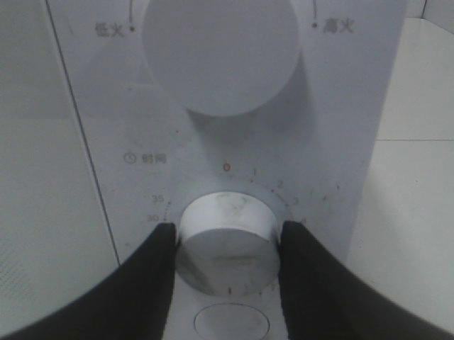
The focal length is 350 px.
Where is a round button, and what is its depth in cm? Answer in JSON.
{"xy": [230, 325], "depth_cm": 16.8}
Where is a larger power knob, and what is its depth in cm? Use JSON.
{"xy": [221, 53], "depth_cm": 8.5}
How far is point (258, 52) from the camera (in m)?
0.084
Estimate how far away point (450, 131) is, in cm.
42.1
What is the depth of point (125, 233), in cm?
14.0
